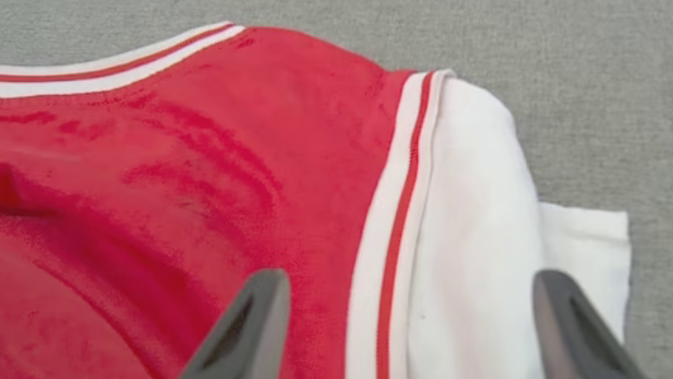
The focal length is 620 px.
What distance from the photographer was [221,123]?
0.220 m

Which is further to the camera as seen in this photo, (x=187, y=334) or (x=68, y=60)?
(x=68, y=60)

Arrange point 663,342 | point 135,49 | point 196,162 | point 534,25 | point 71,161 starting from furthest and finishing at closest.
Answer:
point 135,49, point 534,25, point 196,162, point 71,161, point 663,342

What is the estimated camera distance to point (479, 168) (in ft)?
0.601

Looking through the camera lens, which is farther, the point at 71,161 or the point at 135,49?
the point at 135,49

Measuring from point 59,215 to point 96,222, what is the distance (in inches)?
0.46

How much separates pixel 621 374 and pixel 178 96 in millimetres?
193

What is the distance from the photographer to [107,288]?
167 millimetres

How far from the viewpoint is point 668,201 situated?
0.620ft

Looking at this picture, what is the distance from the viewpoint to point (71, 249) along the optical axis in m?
0.172

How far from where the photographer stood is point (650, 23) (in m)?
0.251

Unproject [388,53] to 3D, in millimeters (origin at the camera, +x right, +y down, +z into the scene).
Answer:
(22, -55, 259)

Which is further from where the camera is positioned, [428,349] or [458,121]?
[458,121]

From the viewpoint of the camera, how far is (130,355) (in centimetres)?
14.7

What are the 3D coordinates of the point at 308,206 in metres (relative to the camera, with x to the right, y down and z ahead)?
(-0.008, 0.005, 0.193)

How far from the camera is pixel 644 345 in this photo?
0.524 feet

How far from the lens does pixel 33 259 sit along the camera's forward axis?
16.3 cm

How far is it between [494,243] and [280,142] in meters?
0.083

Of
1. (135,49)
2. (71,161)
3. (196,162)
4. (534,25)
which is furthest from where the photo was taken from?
(135,49)

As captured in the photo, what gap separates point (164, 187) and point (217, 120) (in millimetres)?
34

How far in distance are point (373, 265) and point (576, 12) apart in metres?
0.160

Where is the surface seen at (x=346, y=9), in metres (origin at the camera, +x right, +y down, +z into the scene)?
(0.005, -0.080, 0.287)

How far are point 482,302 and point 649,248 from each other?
0.063 m
